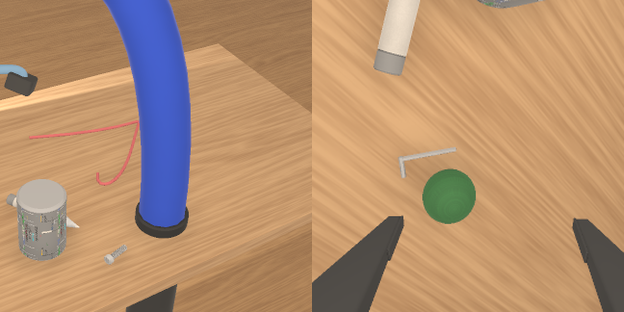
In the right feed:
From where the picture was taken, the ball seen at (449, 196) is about 22.2 cm away.
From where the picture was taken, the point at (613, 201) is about 31.3 cm away.
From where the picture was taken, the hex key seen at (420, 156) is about 24.2 cm away.
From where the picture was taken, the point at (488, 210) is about 27.9 cm away.
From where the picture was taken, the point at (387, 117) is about 22.9 cm away.
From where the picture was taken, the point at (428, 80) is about 22.5 cm away.
